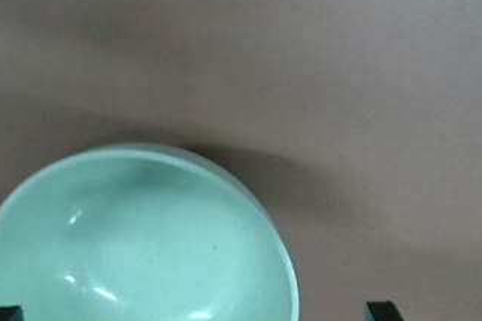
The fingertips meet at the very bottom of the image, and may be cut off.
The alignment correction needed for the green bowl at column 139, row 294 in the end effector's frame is 3.5 cm to the left and 5.0 cm down.
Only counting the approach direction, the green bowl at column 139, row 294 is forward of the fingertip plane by 11.7 cm.
